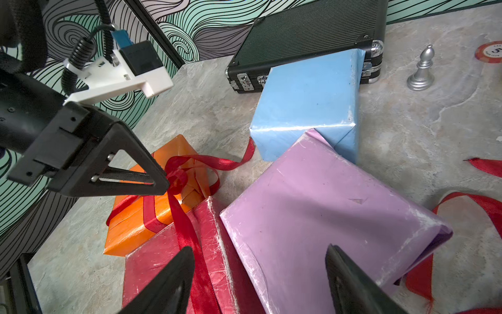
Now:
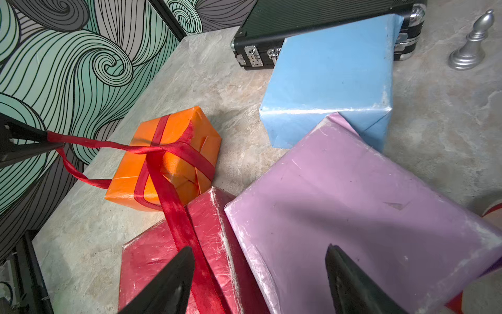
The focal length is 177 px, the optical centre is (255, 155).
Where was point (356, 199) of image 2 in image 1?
[328, 198]
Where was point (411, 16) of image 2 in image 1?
[372, 50]
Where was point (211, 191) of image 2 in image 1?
[208, 200]
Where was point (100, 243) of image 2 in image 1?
[99, 260]
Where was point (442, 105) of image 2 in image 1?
[404, 120]
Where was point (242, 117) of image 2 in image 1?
[236, 135]
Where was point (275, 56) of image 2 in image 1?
[264, 81]
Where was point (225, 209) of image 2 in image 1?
[220, 214]
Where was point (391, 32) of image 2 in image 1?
[354, 63]
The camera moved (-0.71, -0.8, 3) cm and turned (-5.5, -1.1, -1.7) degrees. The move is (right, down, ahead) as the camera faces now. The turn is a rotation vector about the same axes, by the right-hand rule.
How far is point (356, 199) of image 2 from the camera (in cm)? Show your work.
In image 1: (328, 198)
Lens distortion: small
Corrected for the turn = (328, 198) rotated by (5.5, 1.1, 1.7) degrees = (330, 183)
Disparity in x = 330 − 356 = -26 px
Pixels from centre = 330 − 255 = 75 px
Depth = (focal length × move right − pixels from centre × move ahead) ÷ disparity = (177 × (-0.71) − 75 × 3) ÷ (-26) = (-125.67 − 225) ÷ (-26) = -350.67 ÷ (-26) = 13.5 cm
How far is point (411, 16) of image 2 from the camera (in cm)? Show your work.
In image 1: (372, 50)
Lens distortion: small, but non-square pixels can throw off triangulation
Estimated depth ≈ 21.5 cm
